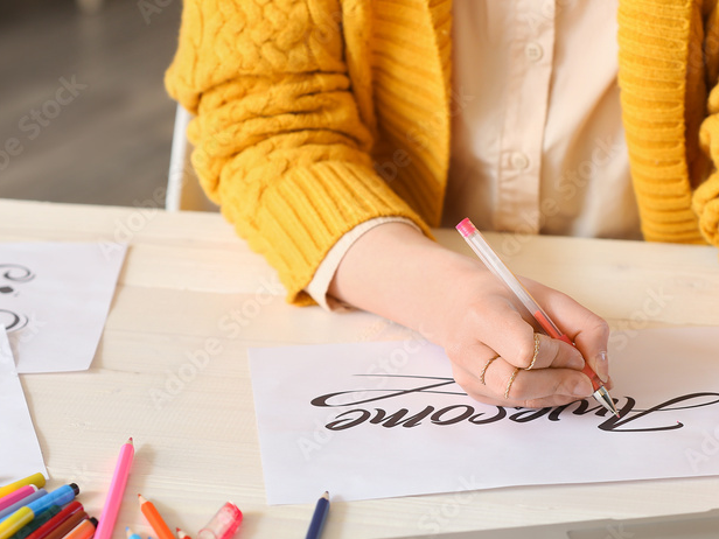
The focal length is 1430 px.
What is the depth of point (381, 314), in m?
0.887
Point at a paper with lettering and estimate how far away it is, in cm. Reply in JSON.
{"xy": [493, 445], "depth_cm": 77.9}
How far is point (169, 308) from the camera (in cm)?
89.0
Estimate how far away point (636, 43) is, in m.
0.943
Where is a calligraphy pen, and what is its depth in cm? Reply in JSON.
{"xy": [529, 303], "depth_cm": 81.9}
